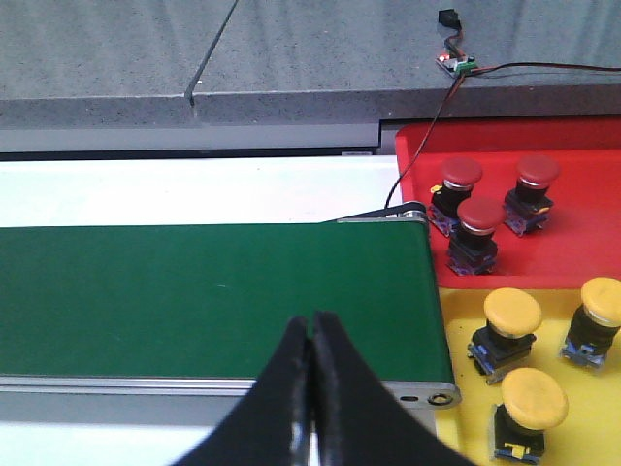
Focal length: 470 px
### The red tray seen at column 576, row 249 and the red cap seen at column 460, row 170: distance, in centimetres? Round it. Digits only.
14

### The yellow button seen at column 534, row 398 and the yellow tray seen at column 587, row 439: distance, in centimetres? Round it. Digits only.
9

### Not the length, the width: how wide is the yellow button seen at column 534, row 398, in centimetres? Round it. Digits only.
4

### How wide is the red cap seen at column 460, row 170 where the fingers would close on it, in centimetres? Round it. Digits only.
3

